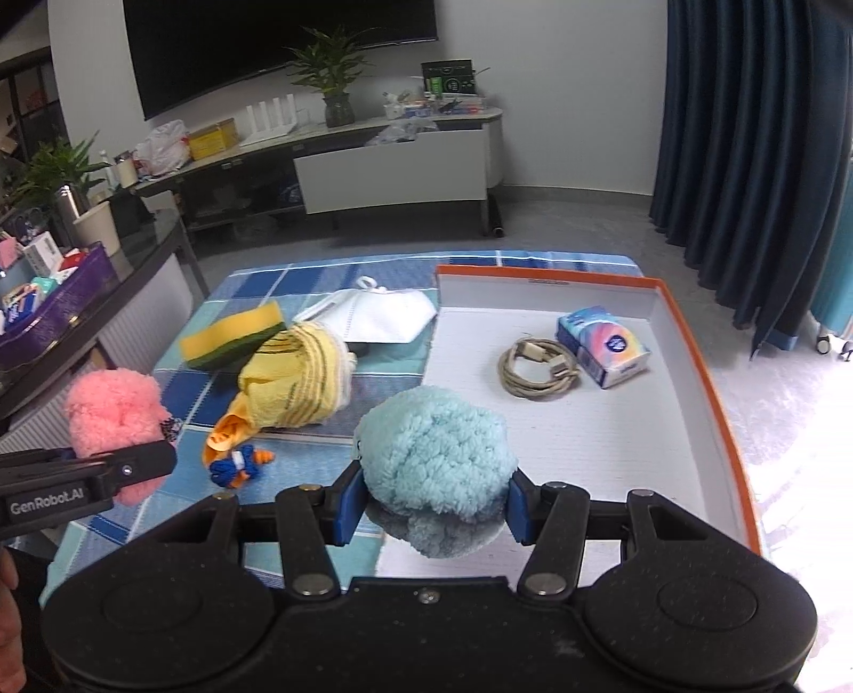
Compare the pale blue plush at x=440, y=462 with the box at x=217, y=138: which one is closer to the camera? The pale blue plush.
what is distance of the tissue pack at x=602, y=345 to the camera 12.1 in.
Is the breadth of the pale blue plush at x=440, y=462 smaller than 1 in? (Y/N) N.
